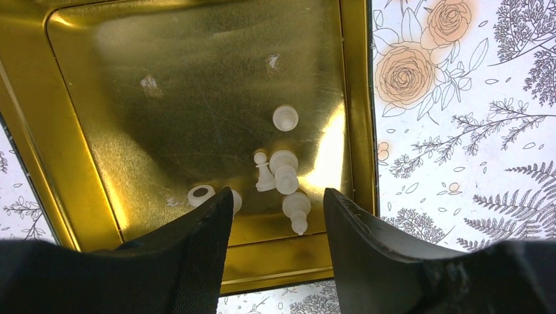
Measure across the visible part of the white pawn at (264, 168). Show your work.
Real span ~ 2.4 cm
Edge pixels: (263, 153), (266, 190)
Span in pixels = sqrt((266 - 263)**2 + (190 - 153)**2) = 37 px
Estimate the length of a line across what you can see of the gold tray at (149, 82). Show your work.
Real span ~ 17.3 cm
Edge pixels: (18, 146), (374, 146)
Span in pixels = 374 - 18 = 356 px
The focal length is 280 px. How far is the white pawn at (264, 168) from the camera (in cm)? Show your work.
Distance from the camera = focal length * real span / span in pixels = 280 * 2.4 / 37 = 18.2 cm
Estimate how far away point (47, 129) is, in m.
0.147
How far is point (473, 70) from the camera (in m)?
0.182
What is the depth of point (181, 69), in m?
0.170
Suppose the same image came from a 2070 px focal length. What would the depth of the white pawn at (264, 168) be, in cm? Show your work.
Distance from the camera = focal length * real span / span in pixels = 2070 * 2.4 / 37 = 134.3 cm
